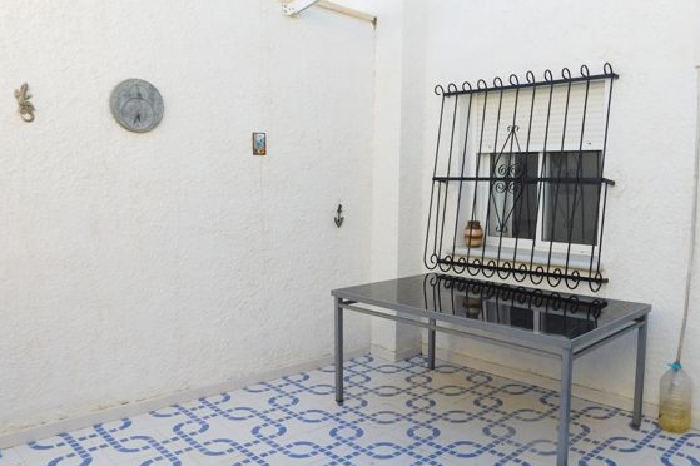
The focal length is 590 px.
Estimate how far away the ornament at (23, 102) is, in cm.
301.4
